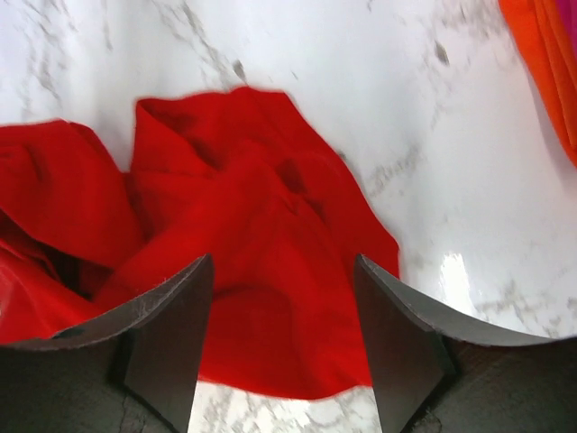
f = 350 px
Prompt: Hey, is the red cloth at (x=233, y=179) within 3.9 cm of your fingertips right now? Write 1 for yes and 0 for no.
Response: 0

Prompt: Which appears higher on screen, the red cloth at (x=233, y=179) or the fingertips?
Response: the red cloth at (x=233, y=179)

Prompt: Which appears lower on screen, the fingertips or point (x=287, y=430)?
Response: point (x=287, y=430)

